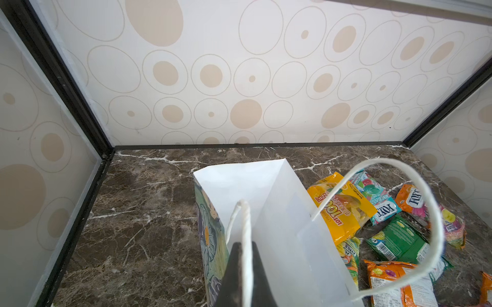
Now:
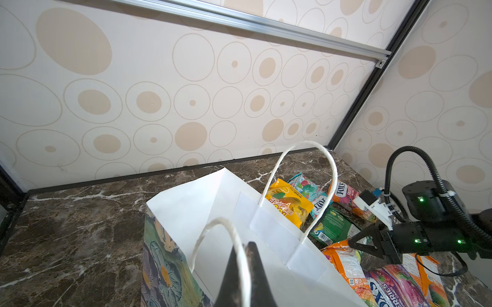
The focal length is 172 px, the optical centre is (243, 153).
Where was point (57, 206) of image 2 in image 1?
[133, 162]
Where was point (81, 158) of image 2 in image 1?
[152, 124]
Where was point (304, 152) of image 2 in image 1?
[369, 145]
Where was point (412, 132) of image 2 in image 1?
out of view
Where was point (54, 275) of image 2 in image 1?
[130, 218]
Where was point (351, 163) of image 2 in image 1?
[434, 167]
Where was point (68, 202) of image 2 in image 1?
[141, 161]
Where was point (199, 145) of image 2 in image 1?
[252, 124]
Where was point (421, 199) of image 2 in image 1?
moved
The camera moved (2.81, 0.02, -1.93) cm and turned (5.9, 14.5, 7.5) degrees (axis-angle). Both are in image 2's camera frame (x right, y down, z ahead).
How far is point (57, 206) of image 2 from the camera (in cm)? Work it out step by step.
In image 1: (133, 162)
Lens distortion: small
Without the rotation = (133, 162) rotated by (-5.9, -14.5, -7.5) degrees = (59, 206)
Shift in x = 59 − 57 = 2 px, too small to triangulate
Estimated depth ≈ 41.3 cm
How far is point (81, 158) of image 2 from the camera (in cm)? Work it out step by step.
In image 1: (152, 124)
Lens distortion: small
Without the rotation = (152, 124) rotated by (-5.9, -14.5, -7.5) degrees = (85, 156)
Shift in x = 85 − 81 = 4 px, too small to triangulate
Estimated depth ≈ 45.7 cm
